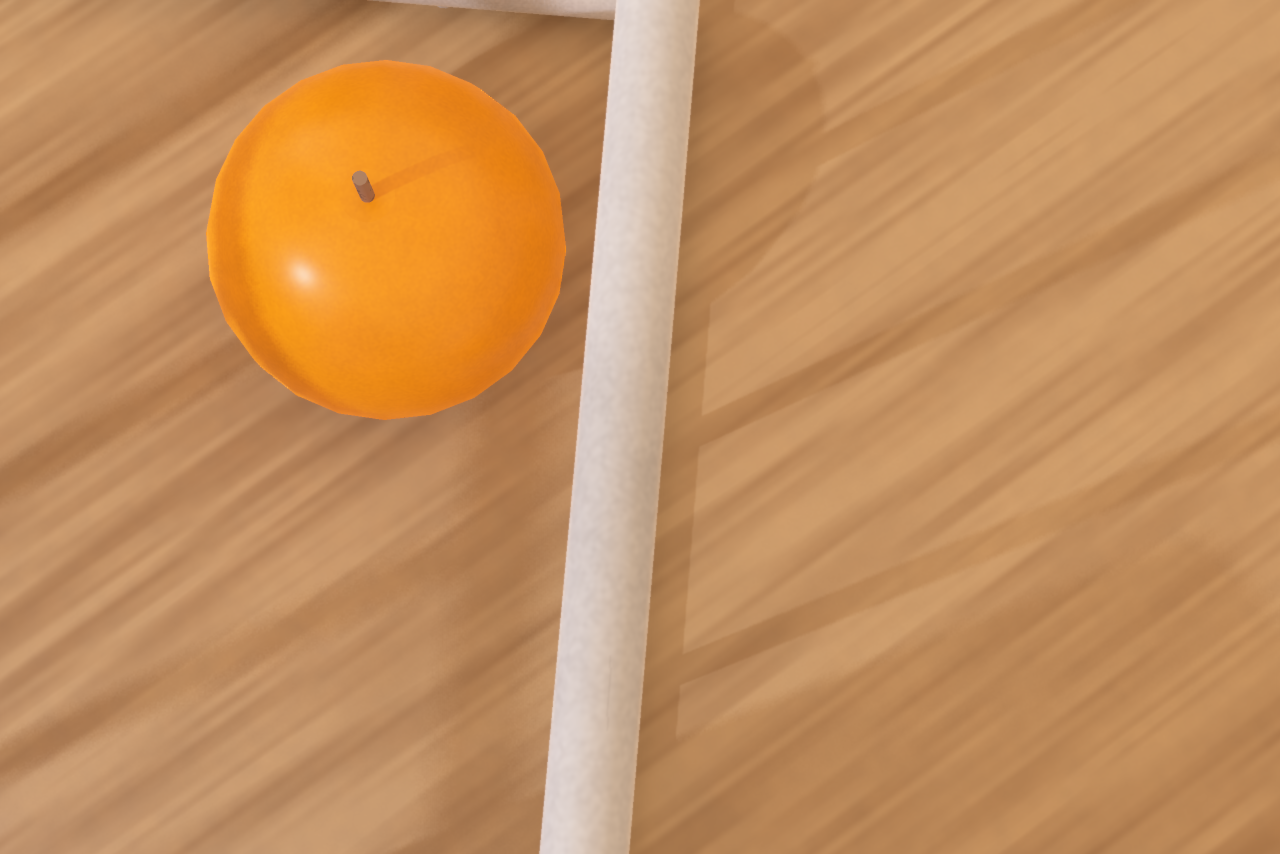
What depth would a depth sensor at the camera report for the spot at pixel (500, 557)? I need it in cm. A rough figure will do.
about 40 cm
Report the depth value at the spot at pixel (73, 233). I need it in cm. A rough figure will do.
about 41 cm
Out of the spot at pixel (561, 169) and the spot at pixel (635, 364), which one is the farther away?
the spot at pixel (561, 169)
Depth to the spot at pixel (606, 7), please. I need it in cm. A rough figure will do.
about 41 cm
